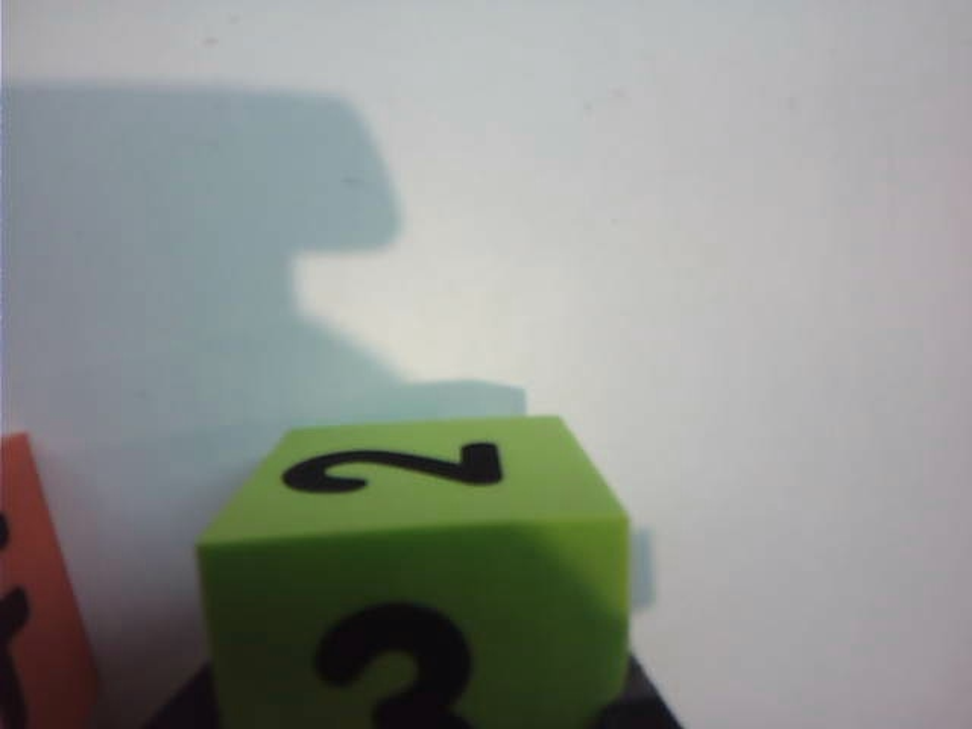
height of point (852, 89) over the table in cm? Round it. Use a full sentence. Point (852, 89) is 0 centimetres above the table.
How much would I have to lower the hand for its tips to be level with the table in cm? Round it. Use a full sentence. The fingertips are 5 centimetres off the table.
